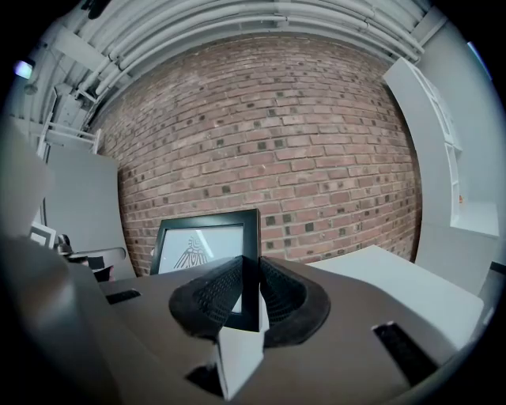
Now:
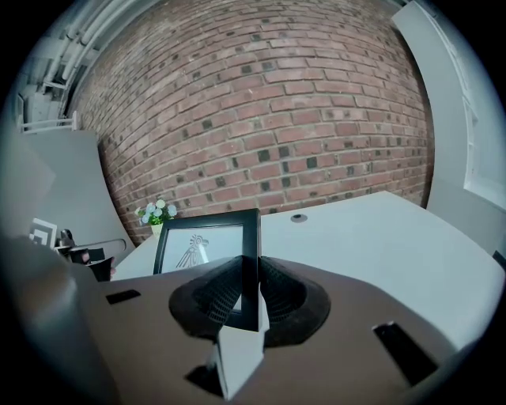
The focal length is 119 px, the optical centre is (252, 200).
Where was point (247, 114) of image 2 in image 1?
[259, 186]
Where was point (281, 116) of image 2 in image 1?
[286, 189]
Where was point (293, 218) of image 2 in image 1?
hidden
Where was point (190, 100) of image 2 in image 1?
[213, 165]
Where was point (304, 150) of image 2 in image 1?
[303, 217]
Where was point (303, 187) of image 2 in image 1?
[301, 247]
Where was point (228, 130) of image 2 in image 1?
[243, 198]
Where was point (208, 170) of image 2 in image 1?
hidden
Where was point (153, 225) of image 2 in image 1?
hidden
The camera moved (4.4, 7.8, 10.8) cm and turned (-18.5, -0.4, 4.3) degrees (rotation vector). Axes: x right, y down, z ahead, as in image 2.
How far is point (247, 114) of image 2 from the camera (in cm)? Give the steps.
In image 1: (259, 186)
Lens distortion: too large to triangulate
Estimated depth ≈ 37.8 cm
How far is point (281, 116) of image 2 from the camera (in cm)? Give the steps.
In image 1: (286, 189)
Lens distortion: too large to triangulate
Estimated depth ≈ 37.3 cm
